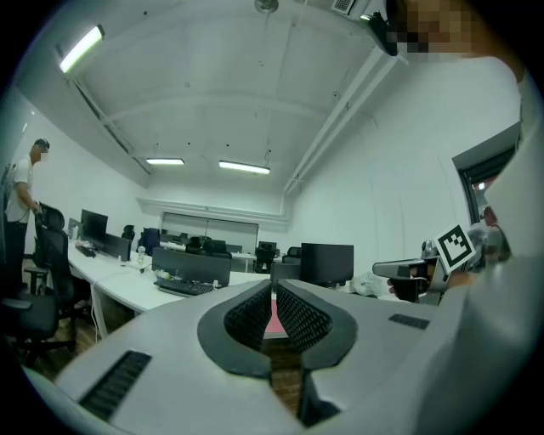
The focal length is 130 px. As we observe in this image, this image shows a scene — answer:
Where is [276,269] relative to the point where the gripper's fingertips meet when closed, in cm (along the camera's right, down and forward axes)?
(1.9, 42.7, 99.5)

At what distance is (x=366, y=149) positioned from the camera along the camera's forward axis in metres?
1.336

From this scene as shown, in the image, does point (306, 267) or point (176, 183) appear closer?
point (306, 267)

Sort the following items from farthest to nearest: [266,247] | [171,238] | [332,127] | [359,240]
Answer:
[171,238]
[266,247]
[332,127]
[359,240]

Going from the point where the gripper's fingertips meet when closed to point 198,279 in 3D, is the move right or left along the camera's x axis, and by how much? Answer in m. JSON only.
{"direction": "left", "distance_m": 0.677}

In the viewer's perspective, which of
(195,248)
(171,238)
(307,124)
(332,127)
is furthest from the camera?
(171,238)

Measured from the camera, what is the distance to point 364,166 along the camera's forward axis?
1393 millimetres

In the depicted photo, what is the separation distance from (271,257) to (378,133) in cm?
323.4

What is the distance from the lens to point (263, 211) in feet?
13.814

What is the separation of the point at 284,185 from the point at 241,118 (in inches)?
106.38

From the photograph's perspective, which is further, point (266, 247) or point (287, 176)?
point (287, 176)

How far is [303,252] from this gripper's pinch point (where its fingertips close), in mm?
1030

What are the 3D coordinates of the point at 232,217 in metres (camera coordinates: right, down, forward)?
(-1.383, 0.041, 4.181)

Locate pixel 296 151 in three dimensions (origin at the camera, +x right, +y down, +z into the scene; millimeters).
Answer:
(557, -1612, 2942)

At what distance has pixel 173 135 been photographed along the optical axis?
235.7 centimetres

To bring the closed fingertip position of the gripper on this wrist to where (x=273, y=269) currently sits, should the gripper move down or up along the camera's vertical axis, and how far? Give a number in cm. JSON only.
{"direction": "down", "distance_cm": 43.2}

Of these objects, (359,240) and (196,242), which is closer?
(359,240)

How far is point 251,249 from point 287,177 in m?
2.625

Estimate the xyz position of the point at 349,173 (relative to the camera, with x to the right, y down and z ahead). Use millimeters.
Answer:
(1126, -638, 1685)

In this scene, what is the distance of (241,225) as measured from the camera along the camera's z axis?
13.863ft

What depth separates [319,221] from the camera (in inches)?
96.23

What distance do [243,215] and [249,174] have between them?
1343 mm

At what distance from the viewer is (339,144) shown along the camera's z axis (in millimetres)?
1960

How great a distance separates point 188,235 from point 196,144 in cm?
288.9

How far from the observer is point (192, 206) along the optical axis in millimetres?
3465

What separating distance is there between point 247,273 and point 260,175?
10.431 ft

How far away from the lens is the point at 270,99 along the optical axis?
164.6cm
